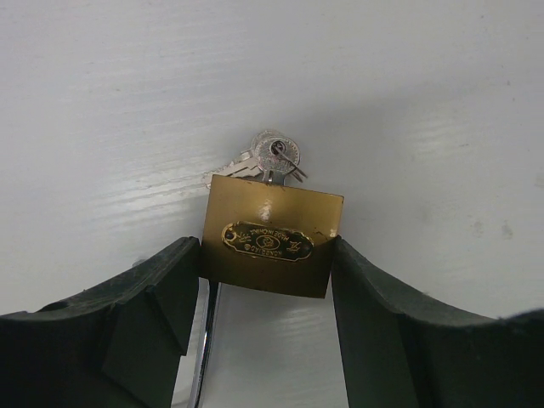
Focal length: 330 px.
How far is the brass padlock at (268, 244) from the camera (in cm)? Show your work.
Actual size ≈ 4.4 cm
Edges: (261, 290), (278, 185)
Size in pixels = sqrt((278 - 261)^2 + (290 - 185)^2) = 106 px
Depth = focal length * actual size / size in pixels = 330 * 4.4 / 106 = 13.7 cm
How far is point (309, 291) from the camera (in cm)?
14.0
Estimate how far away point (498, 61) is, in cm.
16.4
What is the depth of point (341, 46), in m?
0.159
